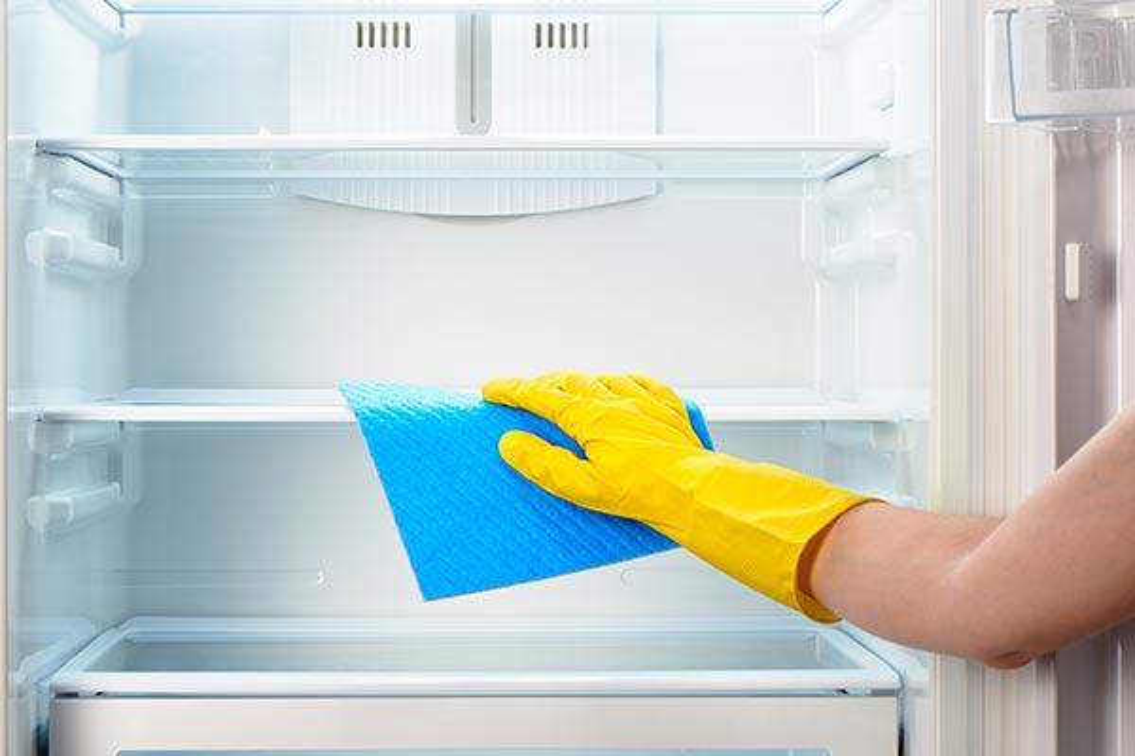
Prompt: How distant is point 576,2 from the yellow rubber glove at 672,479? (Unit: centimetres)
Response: About 41 cm.

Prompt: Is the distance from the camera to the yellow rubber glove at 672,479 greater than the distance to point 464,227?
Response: No.

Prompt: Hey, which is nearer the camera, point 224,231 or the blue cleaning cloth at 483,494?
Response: The blue cleaning cloth at 483,494.

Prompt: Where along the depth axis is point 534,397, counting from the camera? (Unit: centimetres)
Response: About 131 cm.

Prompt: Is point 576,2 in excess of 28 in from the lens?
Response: Yes.

